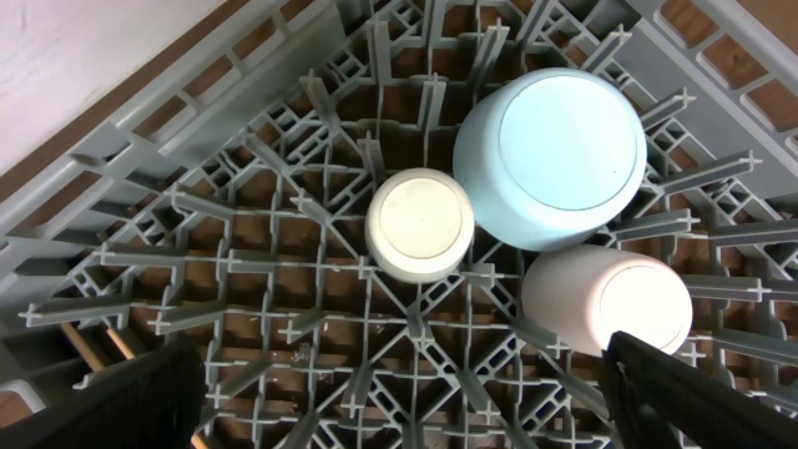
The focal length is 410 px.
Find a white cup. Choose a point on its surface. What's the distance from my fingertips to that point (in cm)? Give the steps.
Where the fingertips would meet: pixel (394, 371), depth: about 9.5 cm
White cup: pixel (600, 291), depth: about 22.0 cm
Forward = object depth - fingertip depth = 22.0 - 9.5 = 12.5 cm
Right of the fingertips: about 11.2 cm
Down from the fingertips: about 0.3 cm
Total distance = sqrt(forward^2 + right^2 + down^2) = sqrt(12.5^2 + 11.2^2 + 0.3^2) = 16.8 cm
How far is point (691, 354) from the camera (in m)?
0.29
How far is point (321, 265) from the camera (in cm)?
31.3
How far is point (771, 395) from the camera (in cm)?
29.4
